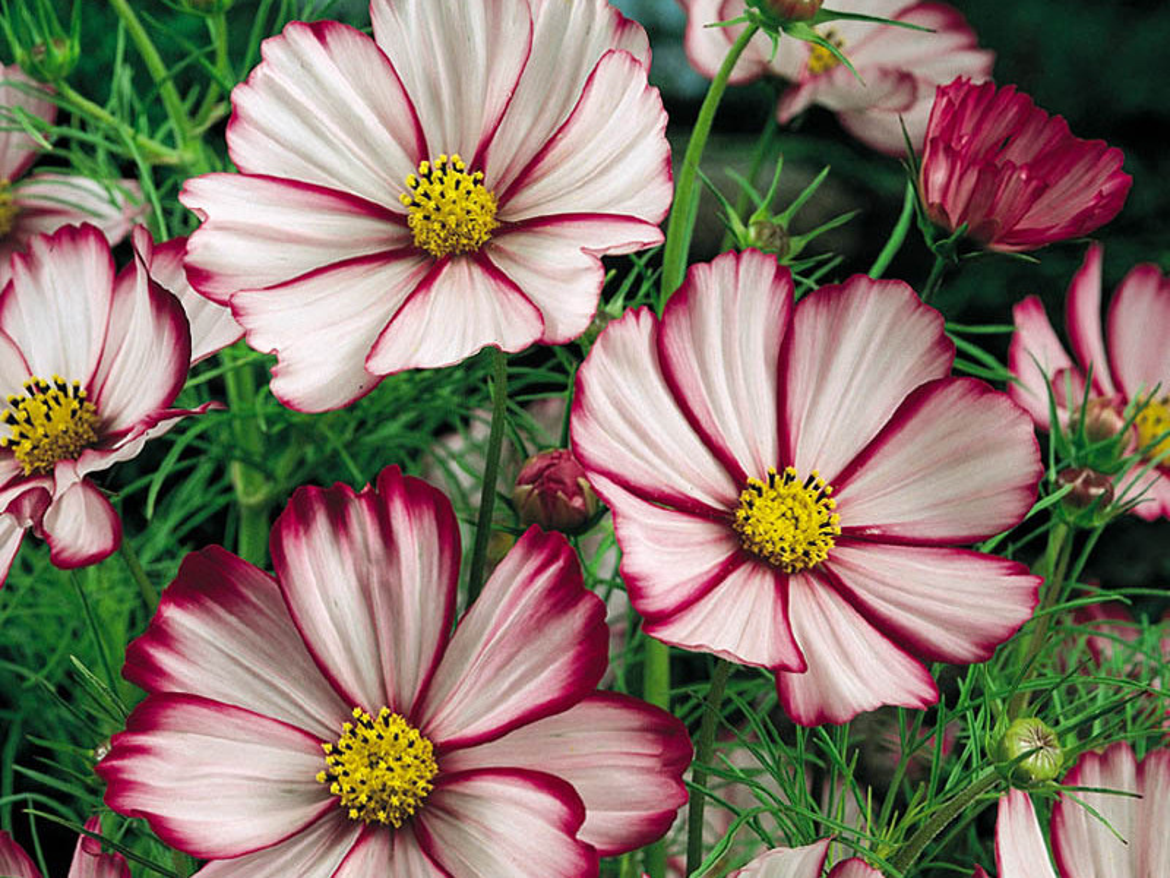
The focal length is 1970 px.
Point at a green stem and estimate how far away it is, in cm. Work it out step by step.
Pixel: (691, 176)
Edges: (658, 310), (752, 24)
Span in the image = √((752 − 658)² + (310 − 24)²) = 301 px
Physical span ≈ 4.6 cm
Depth = focal length × physical span / span in the image = 1970 × 4.6 / 301 = 30.1 cm
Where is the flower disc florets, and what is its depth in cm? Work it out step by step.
Pixel: (379, 767)
Edges: (356, 707), (401, 824)
Span in the image = √((401 − 356)² + (824 − 707)²) = 125 px
Physical span ≈ 1.7 cm
Depth = focal length × physical span / span in the image = 1970 × 1.7 / 125 = 26.8 cm
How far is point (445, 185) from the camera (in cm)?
29.0
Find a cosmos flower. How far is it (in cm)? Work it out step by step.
Pixel: (809, 483)
Edges: (625, 316), (989, 650)
Span in the image = √((989 − 625)² + (650 − 316)²) = 494 px
Physical span ≈ 7.1 cm
Depth = focal length × physical span / span in the image = 1970 × 7.1 / 494 = 28.3 cm
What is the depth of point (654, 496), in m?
0.277
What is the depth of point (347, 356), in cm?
27.3
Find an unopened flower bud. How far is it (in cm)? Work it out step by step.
Pixel: (555, 492)
Edges: (527, 460), (585, 526)
Span in the image = √((585 − 527)² + (526 − 460)²) = 88 px
Physical span ≈ 1.3 cm
Depth = focal length × physical span / span in the image = 1970 × 1.3 / 88 = 29.1 cm
